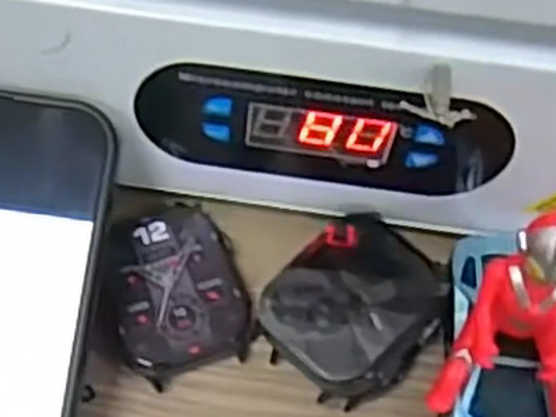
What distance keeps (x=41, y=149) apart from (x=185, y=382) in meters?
0.077

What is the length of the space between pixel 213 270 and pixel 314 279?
0.031 metres

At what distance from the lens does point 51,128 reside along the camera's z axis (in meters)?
0.241

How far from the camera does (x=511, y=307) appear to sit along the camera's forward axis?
0.243 meters

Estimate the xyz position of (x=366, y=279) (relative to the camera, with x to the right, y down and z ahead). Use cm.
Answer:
(2.4, 1.9, 26.0)

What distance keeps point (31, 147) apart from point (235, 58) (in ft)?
0.196

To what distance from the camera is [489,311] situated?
0.246 m

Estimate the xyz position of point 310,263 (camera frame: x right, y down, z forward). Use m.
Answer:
(0.009, 0.015, 0.260)

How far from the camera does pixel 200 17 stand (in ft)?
0.711

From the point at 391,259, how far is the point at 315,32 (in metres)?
0.075

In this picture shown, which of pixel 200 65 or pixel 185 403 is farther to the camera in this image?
pixel 185 403

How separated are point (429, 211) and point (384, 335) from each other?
1.79 inches

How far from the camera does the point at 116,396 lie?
263 millimetres

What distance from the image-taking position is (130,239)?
0.273 metres

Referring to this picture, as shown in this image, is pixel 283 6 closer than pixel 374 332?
Yes

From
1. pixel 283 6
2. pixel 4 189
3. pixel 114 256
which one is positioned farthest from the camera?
pixel 114 256

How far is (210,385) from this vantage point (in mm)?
267

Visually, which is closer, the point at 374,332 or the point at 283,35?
the point at 283,35

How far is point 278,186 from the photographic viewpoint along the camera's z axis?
0.916 feet

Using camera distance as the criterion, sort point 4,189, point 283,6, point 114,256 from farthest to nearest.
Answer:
1. point 114,256
2. point 4,189
3. point 283,6

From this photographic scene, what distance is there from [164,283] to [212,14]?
0.084 m

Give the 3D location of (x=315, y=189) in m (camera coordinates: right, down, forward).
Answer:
(0.011, -0.006, 0.279)

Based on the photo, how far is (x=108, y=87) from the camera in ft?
0.789
